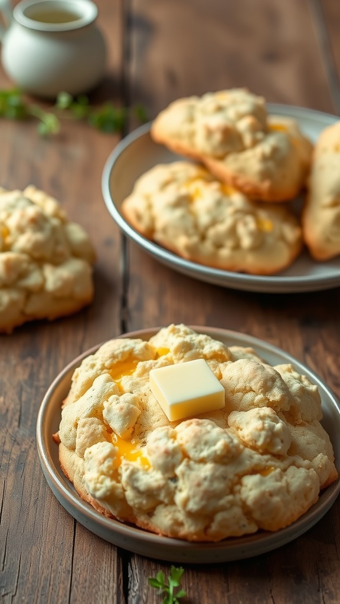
> Any idea how far the spot at <10, 228> is from the pat of butter at <186, 389>?
~178 mm
> Any idea how far the melted cheese spot at <128, 452> is from the spot at <292, 518>?
~73 mm
> Any idea how far the spot at <267, 393> is from the spot at <287, 462>?
~31 mm
> Is the camera closer to the spot at <10, 228> than to the pat of butter? (Y/N)
N
> In this picture, how far from the camera is the melted cheese spot at <128, 452>?
~413 mm
